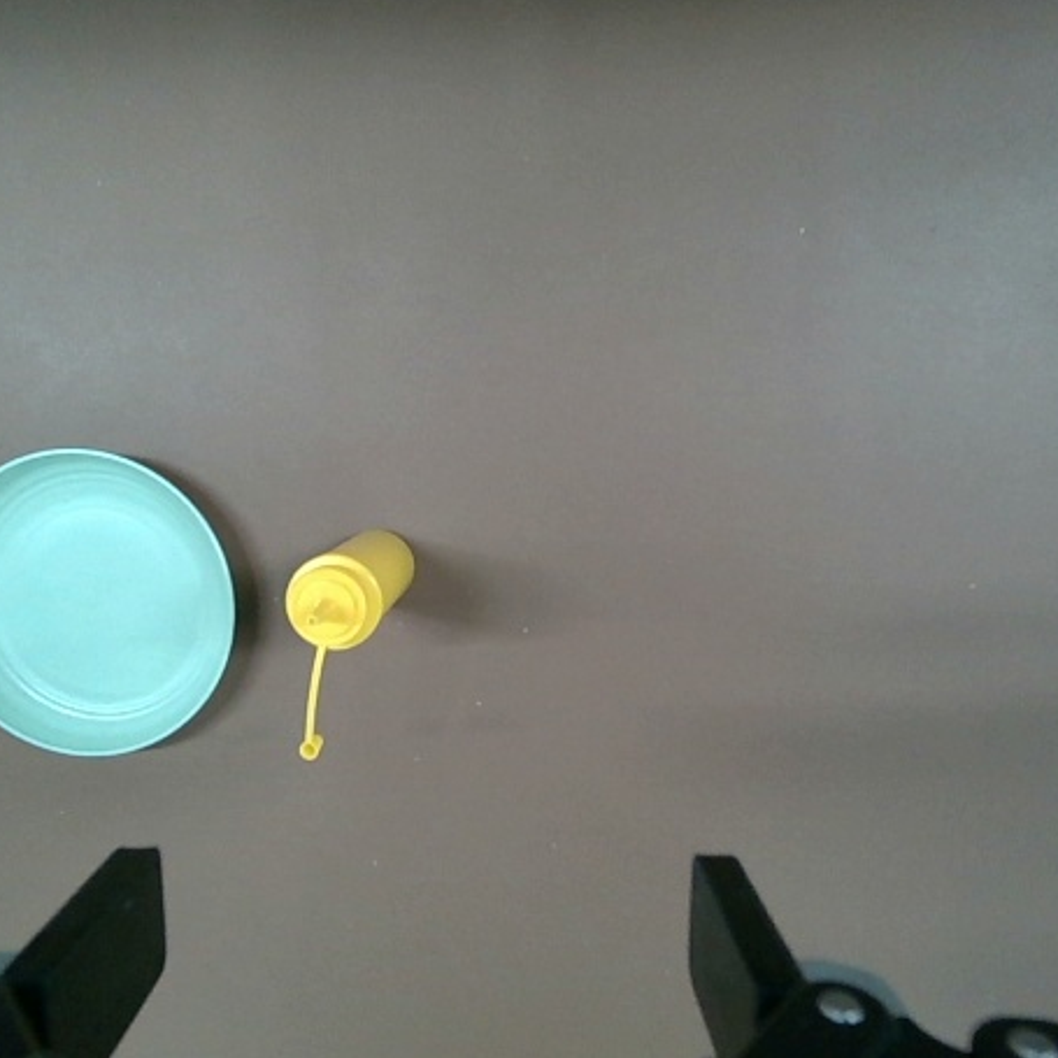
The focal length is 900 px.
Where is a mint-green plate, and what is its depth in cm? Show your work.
Location: (82, 594)
Edge pixels: (82, 449), (82, 754)
Span in pixels = 754 − 449 = 305 px
Physical span ≈ 19.7 cm
Distance = focal length × physical span / span in pixels = 900 × 19.7 / 305 = 58.1 cm
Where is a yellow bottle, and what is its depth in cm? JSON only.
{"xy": [340, 594], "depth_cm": 43.1}
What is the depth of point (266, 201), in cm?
55.2
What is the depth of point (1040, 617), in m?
0.561
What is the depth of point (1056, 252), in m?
0.533
